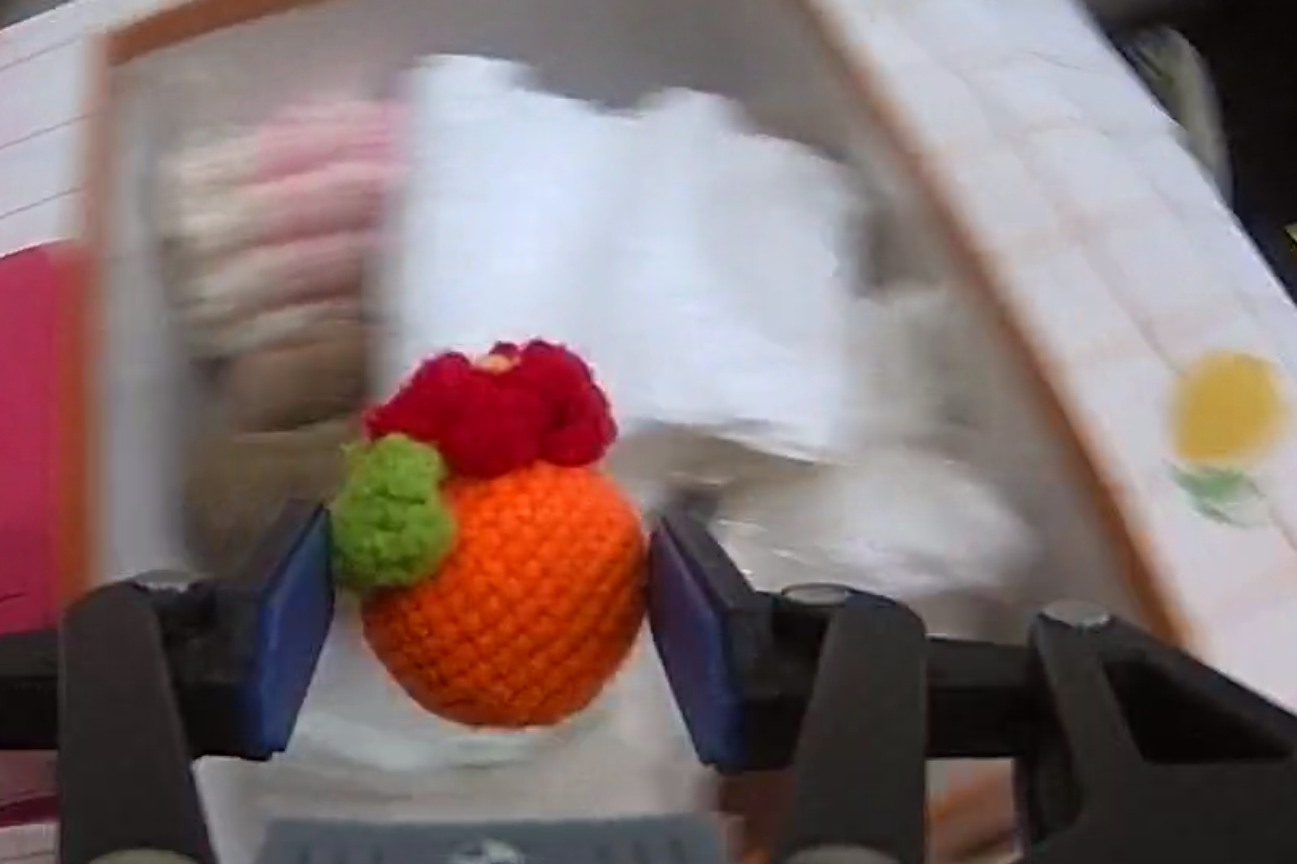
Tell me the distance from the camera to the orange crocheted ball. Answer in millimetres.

Approx. 131mm.

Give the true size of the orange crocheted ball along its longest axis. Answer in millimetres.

Approx. 35mm.

